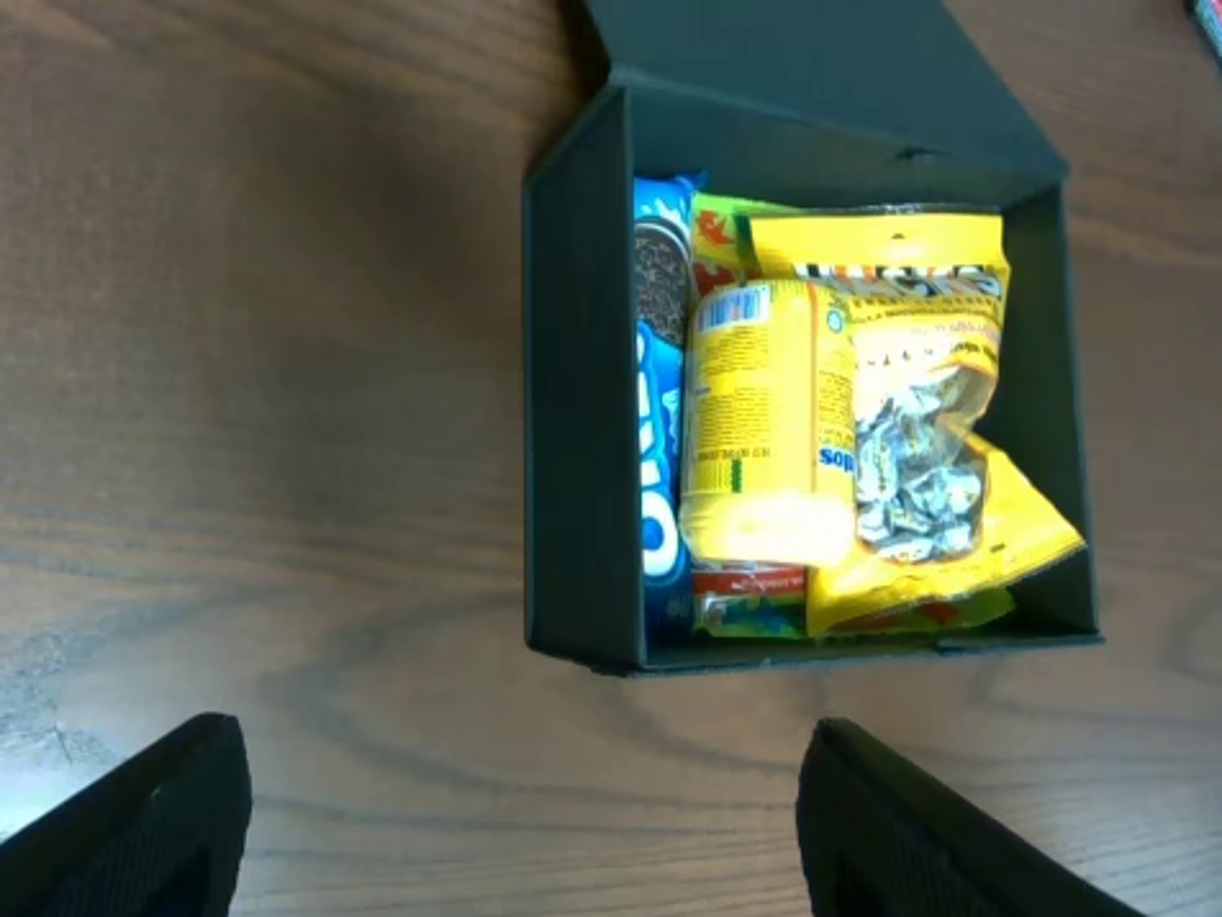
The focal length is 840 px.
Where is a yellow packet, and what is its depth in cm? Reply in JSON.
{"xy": [958, 530], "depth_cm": 30.9}
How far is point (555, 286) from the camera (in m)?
0.301
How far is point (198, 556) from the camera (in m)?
0.274
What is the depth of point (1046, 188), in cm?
33.2
